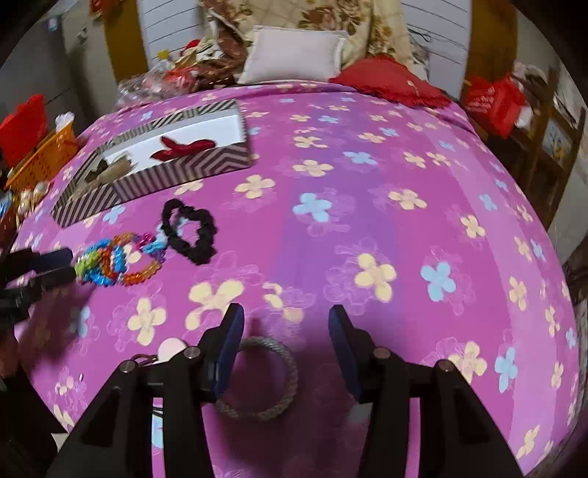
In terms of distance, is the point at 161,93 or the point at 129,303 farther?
the point at 161,93

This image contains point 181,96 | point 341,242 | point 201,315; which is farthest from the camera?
point 181,96

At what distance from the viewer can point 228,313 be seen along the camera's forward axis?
0.358 feet

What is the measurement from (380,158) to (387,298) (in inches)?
8.09

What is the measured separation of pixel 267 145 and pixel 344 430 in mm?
327

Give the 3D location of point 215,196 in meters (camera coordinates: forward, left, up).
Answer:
(0.231, 0.074, 0.059)

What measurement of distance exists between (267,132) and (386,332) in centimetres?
32.2

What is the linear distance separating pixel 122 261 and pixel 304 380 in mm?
192

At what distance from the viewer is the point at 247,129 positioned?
337 millimetres

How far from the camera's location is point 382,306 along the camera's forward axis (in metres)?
0.149

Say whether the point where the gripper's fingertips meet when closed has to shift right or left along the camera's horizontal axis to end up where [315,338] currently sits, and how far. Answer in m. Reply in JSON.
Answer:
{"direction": "right", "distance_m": 0.020}

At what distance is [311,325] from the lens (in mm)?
145

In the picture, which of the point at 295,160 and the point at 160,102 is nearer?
the point at 295,160

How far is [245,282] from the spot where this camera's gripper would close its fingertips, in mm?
50

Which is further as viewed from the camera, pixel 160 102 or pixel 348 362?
pixel 160 102

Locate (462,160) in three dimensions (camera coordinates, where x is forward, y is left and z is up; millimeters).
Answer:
(285, -324, 164)

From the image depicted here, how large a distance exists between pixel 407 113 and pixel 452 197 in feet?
1.116

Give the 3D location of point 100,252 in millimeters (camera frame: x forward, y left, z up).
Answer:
(174, 188, -1)

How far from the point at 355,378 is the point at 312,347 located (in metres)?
0.069

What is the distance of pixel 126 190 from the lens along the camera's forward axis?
0.227m

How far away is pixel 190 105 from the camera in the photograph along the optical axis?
496mm

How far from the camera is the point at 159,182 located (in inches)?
9.31

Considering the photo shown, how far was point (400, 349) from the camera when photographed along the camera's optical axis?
0.421 ft

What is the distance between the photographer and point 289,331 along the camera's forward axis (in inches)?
5.62

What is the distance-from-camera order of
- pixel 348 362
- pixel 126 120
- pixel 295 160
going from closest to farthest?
pixel 348 362, pixel 295 160, pixel 126 120

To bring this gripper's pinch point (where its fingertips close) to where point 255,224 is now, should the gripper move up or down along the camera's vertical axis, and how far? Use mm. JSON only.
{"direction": "up", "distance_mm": 61}

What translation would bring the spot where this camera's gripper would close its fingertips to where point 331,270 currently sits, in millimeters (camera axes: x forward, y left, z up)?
(40, -36, 22)
